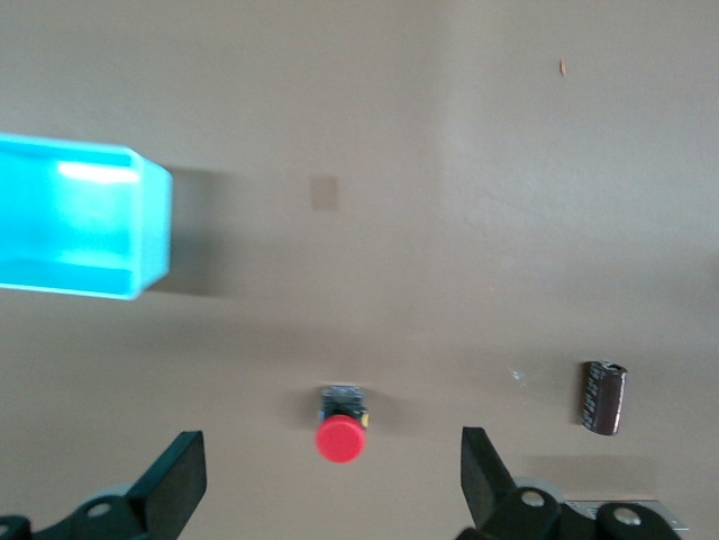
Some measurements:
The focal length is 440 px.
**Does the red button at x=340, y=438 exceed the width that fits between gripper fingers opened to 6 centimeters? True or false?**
false

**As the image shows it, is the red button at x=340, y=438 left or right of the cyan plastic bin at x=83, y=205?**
right

